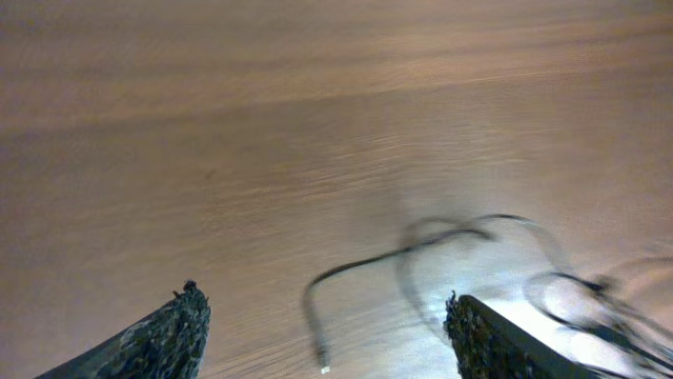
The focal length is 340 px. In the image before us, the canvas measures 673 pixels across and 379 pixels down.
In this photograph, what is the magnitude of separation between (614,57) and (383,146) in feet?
1.27

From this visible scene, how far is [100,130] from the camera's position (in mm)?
301

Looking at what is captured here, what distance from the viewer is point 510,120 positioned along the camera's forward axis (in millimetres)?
428

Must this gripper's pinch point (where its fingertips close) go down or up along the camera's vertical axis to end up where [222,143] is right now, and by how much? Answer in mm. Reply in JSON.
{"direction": "up", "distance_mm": 79}

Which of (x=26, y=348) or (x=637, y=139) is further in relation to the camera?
(x=637, y=139)

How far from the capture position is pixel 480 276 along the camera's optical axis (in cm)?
41.2

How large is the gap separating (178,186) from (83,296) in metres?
0.12

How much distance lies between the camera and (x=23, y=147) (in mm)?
285

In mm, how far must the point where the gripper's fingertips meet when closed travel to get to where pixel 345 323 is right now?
290

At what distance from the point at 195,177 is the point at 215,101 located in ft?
0.25

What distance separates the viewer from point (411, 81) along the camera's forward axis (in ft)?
1.28

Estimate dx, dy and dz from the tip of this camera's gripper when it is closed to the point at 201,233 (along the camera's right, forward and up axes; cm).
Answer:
(-12.8, 22.9, -0.7)

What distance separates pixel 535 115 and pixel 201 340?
0.47 metres

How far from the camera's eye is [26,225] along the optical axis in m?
0.28

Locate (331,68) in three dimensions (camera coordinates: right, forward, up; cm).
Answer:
(-0.6, 36.2, 12.9)

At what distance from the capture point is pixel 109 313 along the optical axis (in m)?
0.30

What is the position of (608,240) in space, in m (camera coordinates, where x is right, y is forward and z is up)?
(0.380, 0.474, -0.070)

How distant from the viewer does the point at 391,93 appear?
38.2cm

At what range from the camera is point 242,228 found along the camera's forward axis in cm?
33.5

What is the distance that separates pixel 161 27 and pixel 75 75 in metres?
0.09

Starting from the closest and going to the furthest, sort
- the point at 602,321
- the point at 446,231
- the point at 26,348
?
1. the point at 26,348
2. the point at 446,231
3. the point at 602,321

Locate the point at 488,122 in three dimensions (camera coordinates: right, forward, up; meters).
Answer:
(0.186, 0.418, 0.083)

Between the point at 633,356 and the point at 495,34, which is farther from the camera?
the point at 633,356

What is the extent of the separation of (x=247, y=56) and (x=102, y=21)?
0.419 ft

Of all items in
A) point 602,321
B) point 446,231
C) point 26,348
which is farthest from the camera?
point 602,321

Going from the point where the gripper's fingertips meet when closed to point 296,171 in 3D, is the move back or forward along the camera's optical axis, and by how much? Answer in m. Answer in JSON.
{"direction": "forward", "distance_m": 0.255}
